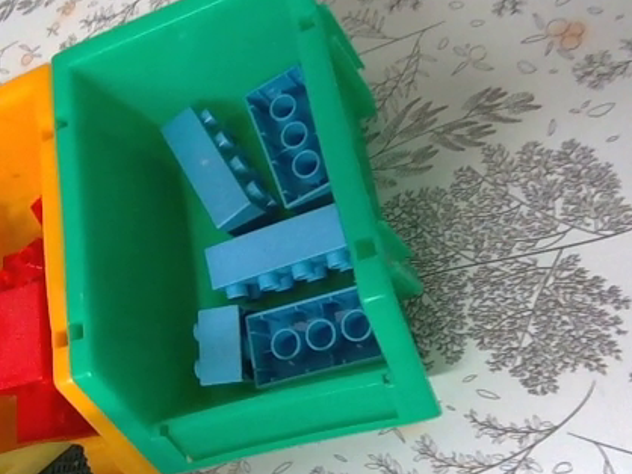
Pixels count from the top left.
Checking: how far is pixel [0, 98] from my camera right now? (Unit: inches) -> Looks like 10.7 inches.
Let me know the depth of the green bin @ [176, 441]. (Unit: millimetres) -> I'd say 238 millimetres.
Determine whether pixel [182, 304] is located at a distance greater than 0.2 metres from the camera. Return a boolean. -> True
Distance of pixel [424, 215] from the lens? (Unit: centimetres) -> It's 26.4 centimetres away.
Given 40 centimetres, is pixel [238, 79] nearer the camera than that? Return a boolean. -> True
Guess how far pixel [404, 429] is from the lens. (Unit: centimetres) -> 24.6 centimetres.
